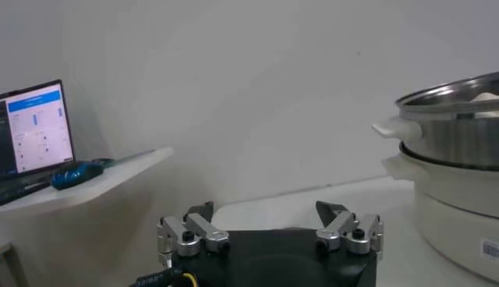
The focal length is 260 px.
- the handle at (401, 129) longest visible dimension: 6.7cm
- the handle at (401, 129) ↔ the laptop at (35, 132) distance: 92.1cm
